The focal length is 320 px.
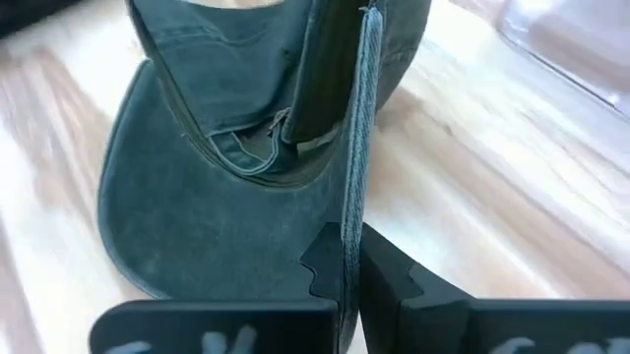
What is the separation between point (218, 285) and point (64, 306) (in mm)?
82

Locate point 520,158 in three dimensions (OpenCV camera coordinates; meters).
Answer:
(0.120, -0.012, 0.187)

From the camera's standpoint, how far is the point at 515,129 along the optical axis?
0.196 metres

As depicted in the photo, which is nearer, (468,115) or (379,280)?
(379,280)

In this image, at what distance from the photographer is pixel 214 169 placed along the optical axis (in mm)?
204

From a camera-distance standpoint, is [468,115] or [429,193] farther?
[468,115]

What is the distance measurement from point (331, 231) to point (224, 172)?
12.6 cm

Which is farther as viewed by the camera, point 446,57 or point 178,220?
point 446,57

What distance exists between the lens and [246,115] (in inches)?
8.43

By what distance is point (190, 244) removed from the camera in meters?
0.184

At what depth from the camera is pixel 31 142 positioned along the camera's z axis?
222 millimetres

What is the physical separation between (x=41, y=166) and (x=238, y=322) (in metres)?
0.250

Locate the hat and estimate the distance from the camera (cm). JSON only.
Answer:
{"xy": [218, 197], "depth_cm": 19.7}

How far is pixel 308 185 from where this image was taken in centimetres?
18.4

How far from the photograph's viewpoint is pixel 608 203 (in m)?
0.171

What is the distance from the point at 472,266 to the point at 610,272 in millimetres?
66

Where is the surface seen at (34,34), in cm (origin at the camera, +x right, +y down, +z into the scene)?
(-24.5, -12.5, 27.5)

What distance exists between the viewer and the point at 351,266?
85mm
